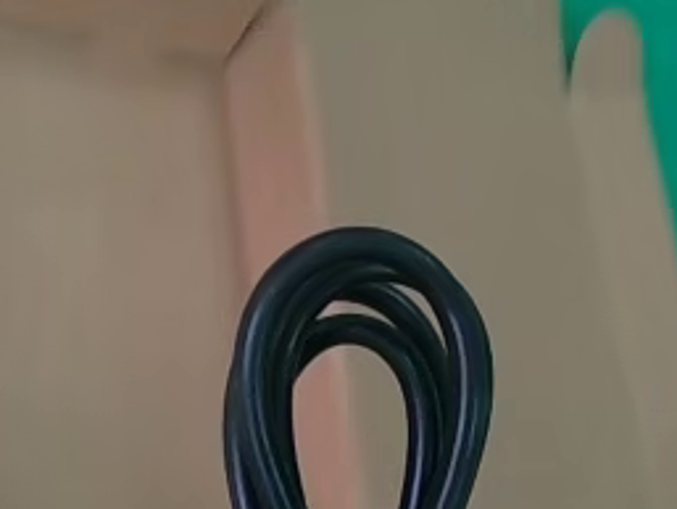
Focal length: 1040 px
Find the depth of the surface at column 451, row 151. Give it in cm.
That's 42.9 cm.
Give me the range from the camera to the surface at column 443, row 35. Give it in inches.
About 17.5 in.
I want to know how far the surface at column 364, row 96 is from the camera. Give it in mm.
Somewhere near 401 mm.
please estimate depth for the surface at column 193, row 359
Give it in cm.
Roughly 37.5 cm.
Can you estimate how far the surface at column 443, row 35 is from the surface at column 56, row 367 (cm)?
It's about 21.3 cm.
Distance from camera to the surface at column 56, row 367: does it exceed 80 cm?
no
